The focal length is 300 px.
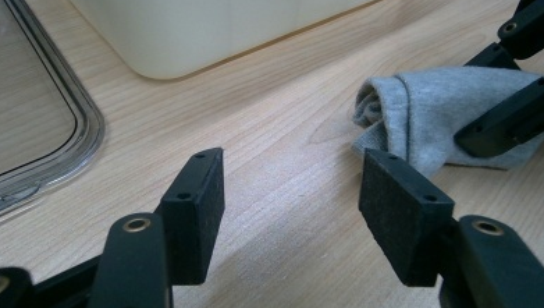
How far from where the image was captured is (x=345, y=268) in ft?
0.388

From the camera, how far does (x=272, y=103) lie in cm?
17.7

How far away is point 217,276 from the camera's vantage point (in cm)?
11.2

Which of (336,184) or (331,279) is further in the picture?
(336,184)

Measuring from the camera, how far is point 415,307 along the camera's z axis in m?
0.111

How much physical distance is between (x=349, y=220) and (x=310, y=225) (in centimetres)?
1.8

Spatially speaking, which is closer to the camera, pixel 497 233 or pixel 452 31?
pixel 497 233

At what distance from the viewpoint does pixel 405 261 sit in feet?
0.241

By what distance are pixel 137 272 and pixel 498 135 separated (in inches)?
5.96

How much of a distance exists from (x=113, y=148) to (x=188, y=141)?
0.036 m

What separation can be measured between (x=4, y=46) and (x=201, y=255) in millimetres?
213

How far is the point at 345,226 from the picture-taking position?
0.130 meters

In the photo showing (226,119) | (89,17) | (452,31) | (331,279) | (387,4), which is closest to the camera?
(331,279)

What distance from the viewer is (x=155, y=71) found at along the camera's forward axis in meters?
0.172

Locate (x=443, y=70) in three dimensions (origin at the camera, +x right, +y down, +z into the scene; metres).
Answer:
(0.079, -0.039, 0.142)

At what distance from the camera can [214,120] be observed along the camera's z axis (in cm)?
16.4

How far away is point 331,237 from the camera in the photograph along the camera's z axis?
12.6 centimetres

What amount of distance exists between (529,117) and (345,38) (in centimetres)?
13.7

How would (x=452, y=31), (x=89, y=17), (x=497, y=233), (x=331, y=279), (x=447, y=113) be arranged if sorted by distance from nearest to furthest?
1. (x=497, y=233)
2. (x=331, y=279)
3. (x=447, y=113)
4. (x=89, y=17)
5. (x=452, y=31)

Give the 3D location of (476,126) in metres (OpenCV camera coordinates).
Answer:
(0.093, -0.013, 0.139)

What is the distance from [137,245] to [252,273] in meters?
0.064

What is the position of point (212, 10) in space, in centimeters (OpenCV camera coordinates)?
(-3.3, -7.8, 16.3)

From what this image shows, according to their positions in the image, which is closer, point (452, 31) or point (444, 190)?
point (444, 190)
